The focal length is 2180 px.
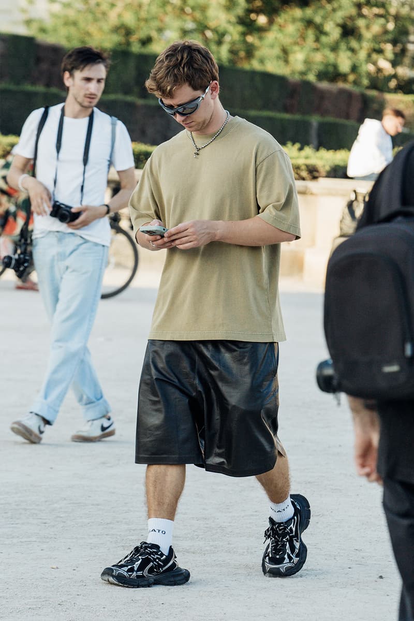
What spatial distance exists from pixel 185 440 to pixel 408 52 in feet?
194

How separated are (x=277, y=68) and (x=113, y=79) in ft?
55.5

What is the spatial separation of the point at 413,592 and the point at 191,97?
3.22m

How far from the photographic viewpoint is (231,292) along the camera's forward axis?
7.82 metres

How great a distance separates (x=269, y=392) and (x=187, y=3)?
51074 mm

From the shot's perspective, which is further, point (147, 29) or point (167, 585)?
point (147, 29)

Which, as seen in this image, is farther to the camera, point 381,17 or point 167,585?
point 381,17

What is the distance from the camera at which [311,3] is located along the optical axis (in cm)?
6028

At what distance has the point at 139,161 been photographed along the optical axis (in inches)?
1307

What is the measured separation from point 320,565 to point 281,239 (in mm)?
1290

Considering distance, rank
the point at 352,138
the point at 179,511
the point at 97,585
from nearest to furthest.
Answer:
the point at 97,585
the point at 179,511
the point at 352,138

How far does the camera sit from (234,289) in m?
7.82

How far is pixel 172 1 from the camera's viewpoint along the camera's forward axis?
5866 cm

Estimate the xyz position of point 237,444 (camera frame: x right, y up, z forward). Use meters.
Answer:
(0.11, -0.47, 7.63)

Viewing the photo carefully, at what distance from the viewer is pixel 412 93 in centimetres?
6744

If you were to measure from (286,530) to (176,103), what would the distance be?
165cm

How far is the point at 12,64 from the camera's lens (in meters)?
41.3

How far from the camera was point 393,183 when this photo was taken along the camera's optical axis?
4734 mm

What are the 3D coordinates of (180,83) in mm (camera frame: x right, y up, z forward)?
(-93, 793, 7617)

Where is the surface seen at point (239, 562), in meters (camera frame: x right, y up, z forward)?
(0.12, -0.95, 8.19)

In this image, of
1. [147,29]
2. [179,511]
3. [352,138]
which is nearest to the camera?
[179,511]

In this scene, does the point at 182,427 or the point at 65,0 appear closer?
the point at 182,427

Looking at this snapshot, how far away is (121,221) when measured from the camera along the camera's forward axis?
29.5 metres
